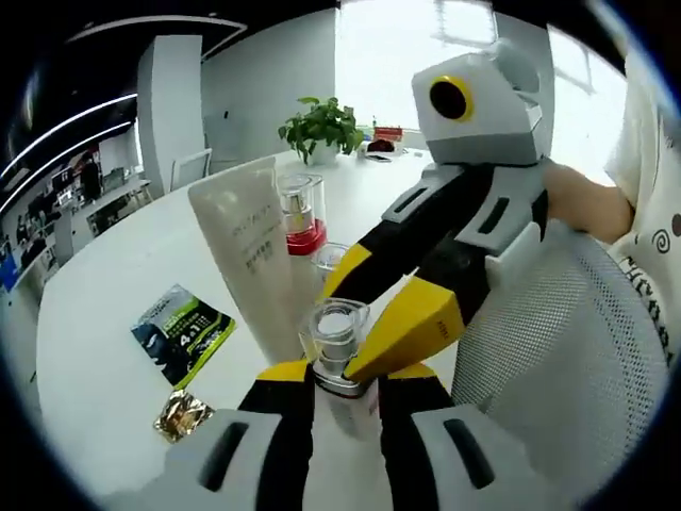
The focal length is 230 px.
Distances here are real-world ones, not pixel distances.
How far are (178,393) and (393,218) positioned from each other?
263mm

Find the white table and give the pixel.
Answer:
(118, 309)

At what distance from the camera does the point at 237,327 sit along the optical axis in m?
0.238

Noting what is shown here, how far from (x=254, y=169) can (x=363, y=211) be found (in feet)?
1.397

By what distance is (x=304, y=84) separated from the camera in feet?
6.700

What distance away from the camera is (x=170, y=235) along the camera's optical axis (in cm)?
43.9

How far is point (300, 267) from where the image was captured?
0.155 m

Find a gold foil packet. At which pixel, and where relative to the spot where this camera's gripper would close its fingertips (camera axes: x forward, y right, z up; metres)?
(184, 415), offset (0.008, -0.154, -0.107)

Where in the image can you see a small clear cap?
(332, 258)

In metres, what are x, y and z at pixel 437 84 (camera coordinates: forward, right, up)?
(0.086, 0.049, 0.090)

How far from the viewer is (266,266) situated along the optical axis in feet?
0.389

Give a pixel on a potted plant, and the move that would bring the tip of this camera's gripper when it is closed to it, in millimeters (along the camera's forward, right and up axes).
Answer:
[319, 128], offset (713, -106, 582)

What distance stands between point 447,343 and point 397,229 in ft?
0.210

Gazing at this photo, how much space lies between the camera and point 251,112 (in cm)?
238.1

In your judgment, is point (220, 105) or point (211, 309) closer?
point (211, 309)

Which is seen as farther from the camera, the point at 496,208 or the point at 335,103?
the point at 335,103

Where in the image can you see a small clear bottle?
(338,339)

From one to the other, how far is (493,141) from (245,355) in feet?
0.905

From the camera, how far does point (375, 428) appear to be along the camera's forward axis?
0.484 feet

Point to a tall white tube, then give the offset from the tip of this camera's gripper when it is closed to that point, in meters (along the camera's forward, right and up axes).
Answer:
(250, 250), offset (-0.018, -0.045, 0.052)

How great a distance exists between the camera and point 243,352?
0.210 meters

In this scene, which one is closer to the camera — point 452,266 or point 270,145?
point 452,266

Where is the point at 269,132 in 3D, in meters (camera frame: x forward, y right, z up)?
(2.481, -0.978, 1.573)
